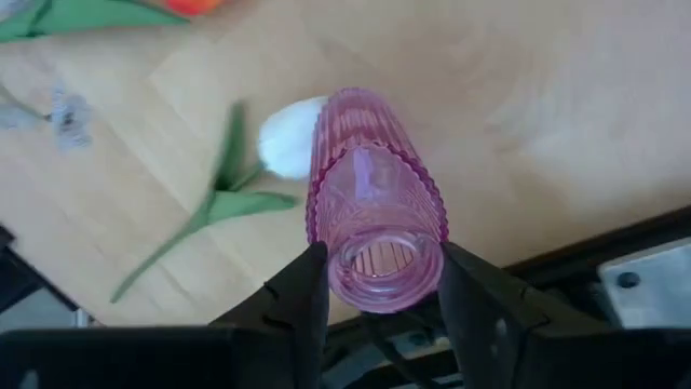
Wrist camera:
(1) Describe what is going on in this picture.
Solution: A black gripper is holding a clear pink ribbed glass vessel above a light wooden surface. A white artificial-looking tulip with green leaves lies beside it, and parts of other flowers and green stems are visible toward the upper left. Dark equipment and a metal plate show along the lower edges.
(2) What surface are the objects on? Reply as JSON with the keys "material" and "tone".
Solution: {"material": "wood or wood-look", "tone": "light tan"}
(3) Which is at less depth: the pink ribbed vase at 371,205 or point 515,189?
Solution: The pink ribbed vase at 371,205
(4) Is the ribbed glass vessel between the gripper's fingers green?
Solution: No, the ribbed glass vessel is pink.
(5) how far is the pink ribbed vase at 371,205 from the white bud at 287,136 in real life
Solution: Roughly 9 cm
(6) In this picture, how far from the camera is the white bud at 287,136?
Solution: Roughly 17 cm
